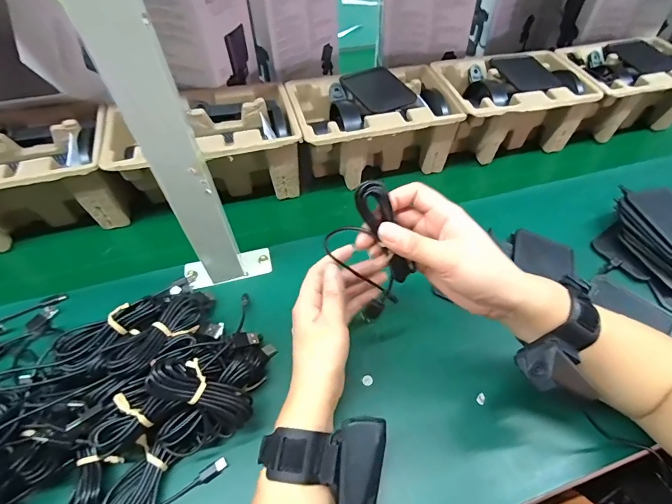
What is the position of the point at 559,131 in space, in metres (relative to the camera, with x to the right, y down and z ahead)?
(0.364, -0.196, 0.581)

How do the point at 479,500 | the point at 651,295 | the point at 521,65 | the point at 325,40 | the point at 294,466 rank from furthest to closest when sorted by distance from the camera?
1. the point at 325,40
2. the point at 521,65
3. the point at 651,295
4. the point at 479,500
5. the point at 294,466

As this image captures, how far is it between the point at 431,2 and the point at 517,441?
622 mm

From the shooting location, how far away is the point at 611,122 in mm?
590

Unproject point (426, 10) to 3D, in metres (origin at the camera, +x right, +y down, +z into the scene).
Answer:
(0.145, -0.381, 0.587)

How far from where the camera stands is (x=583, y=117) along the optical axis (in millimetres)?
578

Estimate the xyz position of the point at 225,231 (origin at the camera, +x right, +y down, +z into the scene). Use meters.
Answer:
(-0.112, -0.021, 0.406)

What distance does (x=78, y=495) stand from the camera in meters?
0.33

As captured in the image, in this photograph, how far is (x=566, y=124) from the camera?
1.882 ft

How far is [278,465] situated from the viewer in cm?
28.0

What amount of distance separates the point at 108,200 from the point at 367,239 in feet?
1.20

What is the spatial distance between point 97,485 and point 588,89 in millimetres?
754

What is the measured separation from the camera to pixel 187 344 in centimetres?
36.0

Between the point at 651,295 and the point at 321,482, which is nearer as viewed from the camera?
the point at 321,482

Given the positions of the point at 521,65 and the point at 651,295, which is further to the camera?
the point at 521,65

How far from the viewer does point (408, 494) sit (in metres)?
0.35

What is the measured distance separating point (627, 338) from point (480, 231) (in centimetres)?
16.9

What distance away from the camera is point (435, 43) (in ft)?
2.12

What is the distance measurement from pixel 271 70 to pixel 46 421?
53.6 centimetres

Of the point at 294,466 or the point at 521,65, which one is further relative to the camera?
the point at 521,65

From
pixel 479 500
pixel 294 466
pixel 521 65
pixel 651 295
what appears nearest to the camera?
pixel 294 466

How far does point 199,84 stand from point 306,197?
21.2 cm

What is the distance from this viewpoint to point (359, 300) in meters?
0.39
